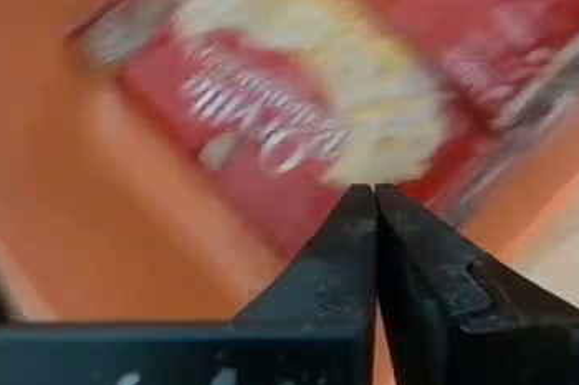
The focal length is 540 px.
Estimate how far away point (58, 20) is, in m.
0.207
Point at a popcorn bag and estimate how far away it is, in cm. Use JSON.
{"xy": [296, 101], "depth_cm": 18.8}
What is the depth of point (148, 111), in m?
0.200
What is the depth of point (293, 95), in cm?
18.9
